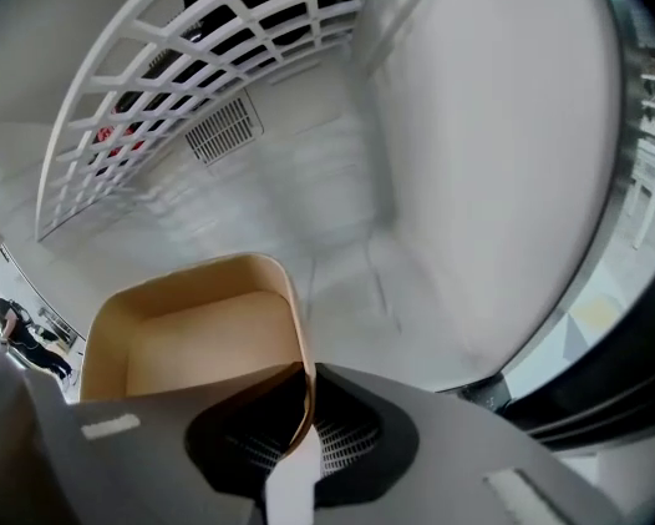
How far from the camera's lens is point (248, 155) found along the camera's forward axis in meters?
0.196

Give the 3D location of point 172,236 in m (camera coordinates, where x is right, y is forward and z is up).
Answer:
(-0.256, 0.253, 0.047)

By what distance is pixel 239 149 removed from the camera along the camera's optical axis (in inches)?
7.51

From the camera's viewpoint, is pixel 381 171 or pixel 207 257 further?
pixel 207 257

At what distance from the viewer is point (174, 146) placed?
0.178 m

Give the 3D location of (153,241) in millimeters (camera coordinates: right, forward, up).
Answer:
(-270, 225, 37)

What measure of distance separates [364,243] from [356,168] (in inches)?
3.47

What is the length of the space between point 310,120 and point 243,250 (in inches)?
7.88

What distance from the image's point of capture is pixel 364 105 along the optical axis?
161mm

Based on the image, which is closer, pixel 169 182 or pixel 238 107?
pixel 238 107

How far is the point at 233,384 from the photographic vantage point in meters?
0.072

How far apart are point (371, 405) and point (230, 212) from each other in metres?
0.265

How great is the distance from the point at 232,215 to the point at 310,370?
0.231 metres

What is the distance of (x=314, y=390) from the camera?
91mm

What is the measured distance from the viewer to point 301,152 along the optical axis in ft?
0.644

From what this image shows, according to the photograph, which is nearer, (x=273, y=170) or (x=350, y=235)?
(x=273, y=170)

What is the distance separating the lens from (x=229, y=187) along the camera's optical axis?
218mm

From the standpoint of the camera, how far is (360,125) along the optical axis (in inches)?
6.83

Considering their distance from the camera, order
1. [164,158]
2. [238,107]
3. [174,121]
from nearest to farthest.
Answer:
[174,121], [238,107], [164,158]

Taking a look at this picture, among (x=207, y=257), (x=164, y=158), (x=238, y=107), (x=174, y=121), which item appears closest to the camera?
(x=174, y=121)

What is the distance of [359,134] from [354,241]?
0.124 meters

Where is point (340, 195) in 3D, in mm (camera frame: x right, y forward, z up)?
(16, 221, 81)

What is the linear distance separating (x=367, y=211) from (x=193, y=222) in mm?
254
